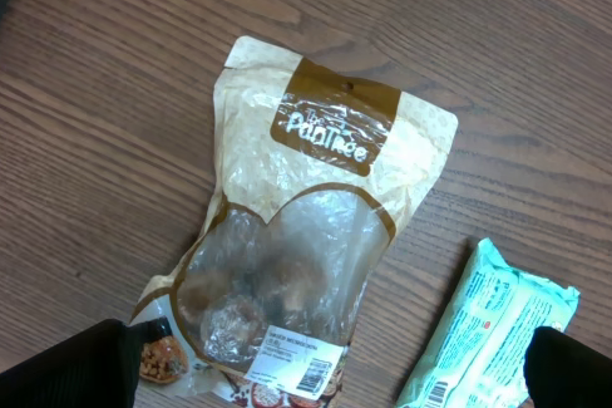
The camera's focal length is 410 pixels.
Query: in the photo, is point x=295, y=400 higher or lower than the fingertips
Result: Lower.
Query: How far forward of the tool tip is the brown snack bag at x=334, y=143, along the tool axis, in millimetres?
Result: Approx. 171 mm.
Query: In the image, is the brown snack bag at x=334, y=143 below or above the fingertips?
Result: Above.
